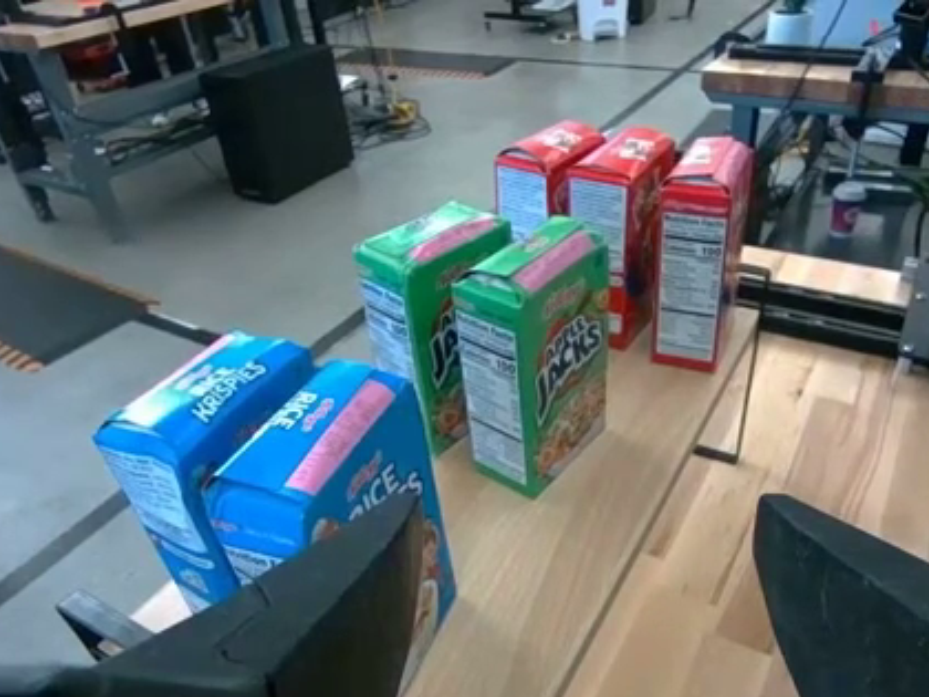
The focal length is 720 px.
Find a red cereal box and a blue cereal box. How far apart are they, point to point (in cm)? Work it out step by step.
Red cereal box: pixel (708, 184), depth ≈ 38.8 cm
Blue cereal box: pixel (166, 441), depth ≈ 23.8 cm
Offset in the image plane ≈ 25.4 cm
Depth offset = 38.8 - 23.8 = 15.0 cm
Total distance = √(offset in the image plane² + depth offset²) = √(25.4² + 15.0²) = 29.5 cm
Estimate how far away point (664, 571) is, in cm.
51.9
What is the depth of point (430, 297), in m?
0.354
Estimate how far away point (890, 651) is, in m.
0.073
